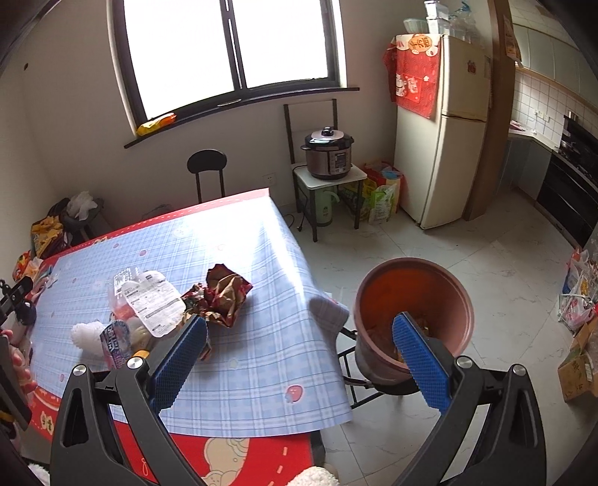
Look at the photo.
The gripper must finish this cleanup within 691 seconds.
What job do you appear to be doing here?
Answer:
Clearing trash off the table
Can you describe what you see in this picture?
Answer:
Two gripper jaws with blue pads reach over a table with a blue checked cloth and some crumpled packaging, beside a reddish-brown bin, with a pressure cooker, a white fridge and a kitchen in the background.
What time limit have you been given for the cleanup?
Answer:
691 seconds
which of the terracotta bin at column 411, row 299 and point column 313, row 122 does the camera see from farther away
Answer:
point column 313, row 122
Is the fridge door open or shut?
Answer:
Shut
